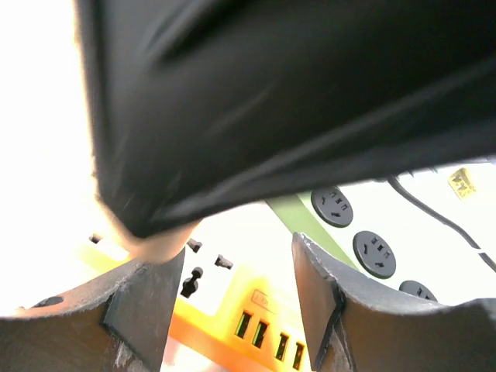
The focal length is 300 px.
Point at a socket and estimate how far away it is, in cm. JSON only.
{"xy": [374, 253], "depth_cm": 20.5}
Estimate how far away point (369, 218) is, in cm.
27.0
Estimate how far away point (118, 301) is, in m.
0.074
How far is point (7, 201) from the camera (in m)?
0.155
